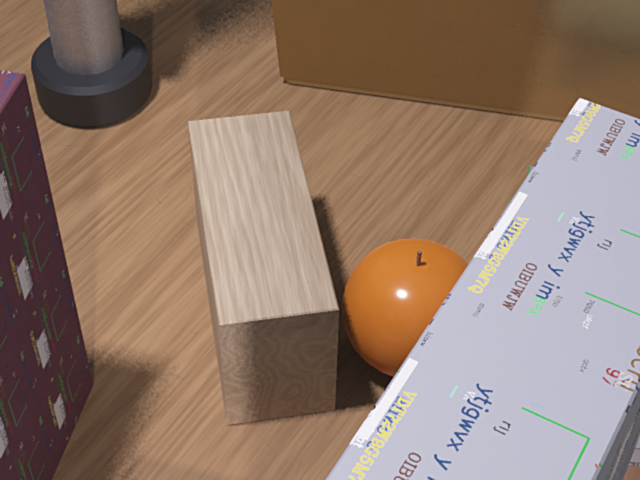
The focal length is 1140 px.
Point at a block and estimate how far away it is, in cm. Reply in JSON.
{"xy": [263, 268], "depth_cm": 57.8}
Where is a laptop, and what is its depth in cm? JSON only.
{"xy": [467, 51], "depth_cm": 74.5}
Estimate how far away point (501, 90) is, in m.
0.775
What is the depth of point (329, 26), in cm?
75.0
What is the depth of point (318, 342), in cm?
57.7
